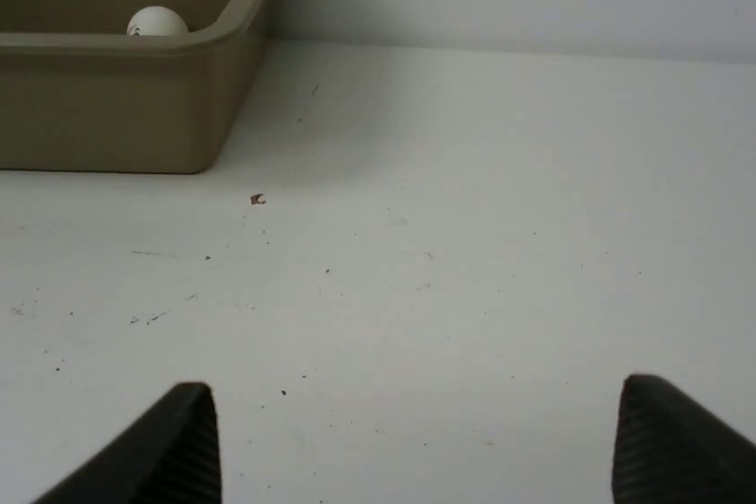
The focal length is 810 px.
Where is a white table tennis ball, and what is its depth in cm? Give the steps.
Location: (157, 20)
Opposite edges: (129, 20), (184, 20)
Size in pixels = 184 - 129 = 55 px
Actual size ≈ 3.5 cm
Distance from the camera = focal length · actual size / size in pixels = 810 · 3.5 / 55 = 51.5 cm
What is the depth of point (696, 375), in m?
0.320
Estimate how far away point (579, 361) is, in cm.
32.8
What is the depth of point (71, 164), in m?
0.448
